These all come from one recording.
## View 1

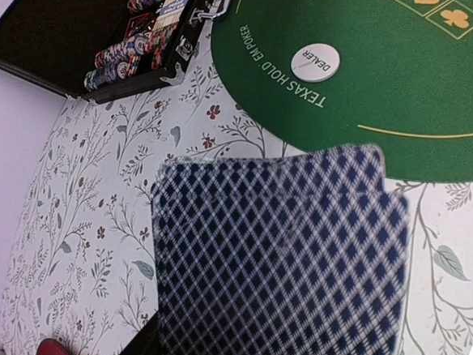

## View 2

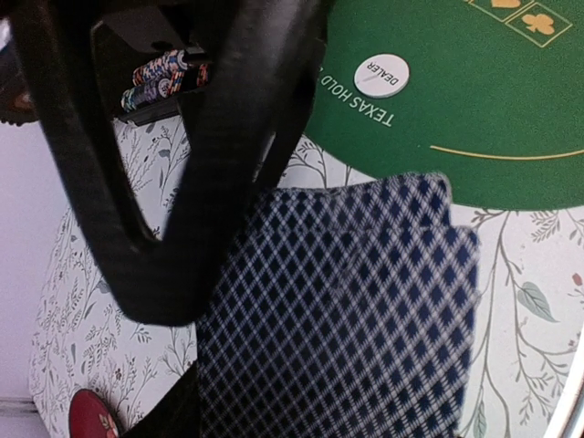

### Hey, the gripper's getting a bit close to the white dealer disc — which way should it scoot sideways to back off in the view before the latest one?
Left.

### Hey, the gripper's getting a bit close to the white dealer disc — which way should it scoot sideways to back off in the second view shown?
Left.

